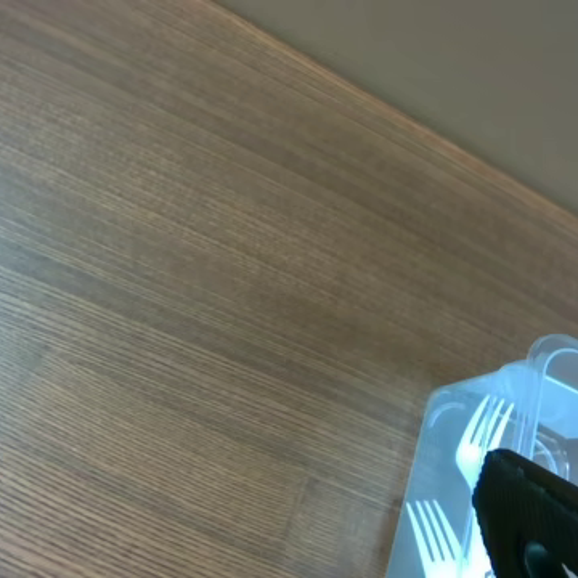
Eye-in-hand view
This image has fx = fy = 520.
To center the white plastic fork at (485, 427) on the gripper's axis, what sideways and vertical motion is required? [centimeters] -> 16.3 cm right / 15.6 cm down
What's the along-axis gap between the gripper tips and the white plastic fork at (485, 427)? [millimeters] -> Approximately 193 mm
